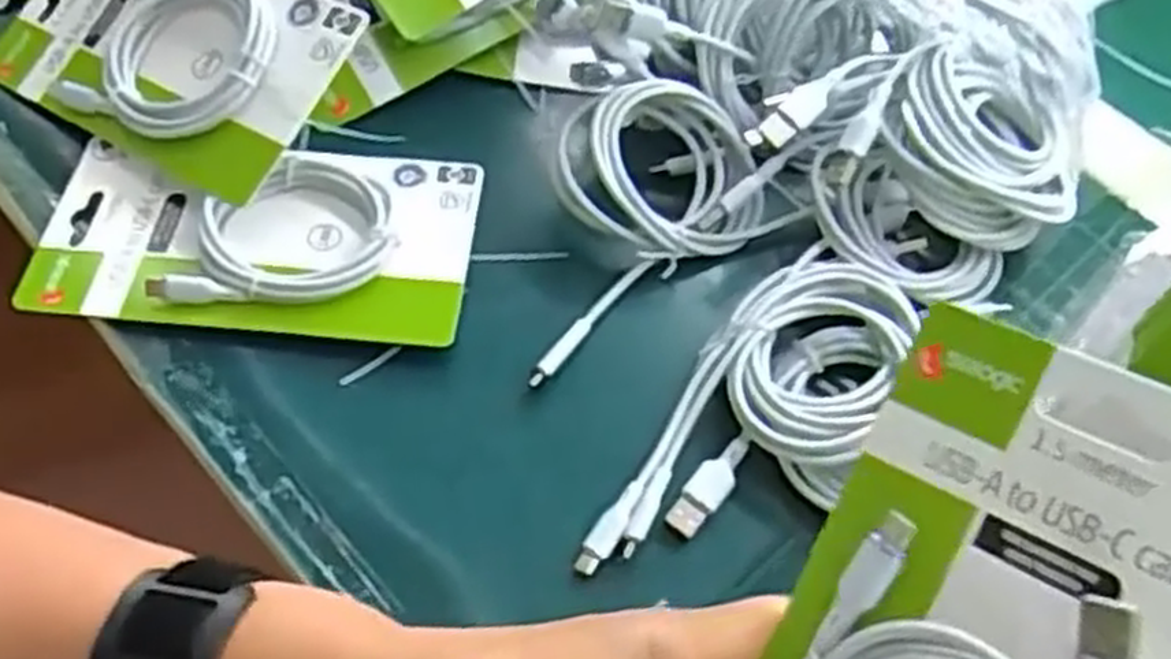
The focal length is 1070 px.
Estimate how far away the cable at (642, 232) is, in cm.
44.5
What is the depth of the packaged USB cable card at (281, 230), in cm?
45.8
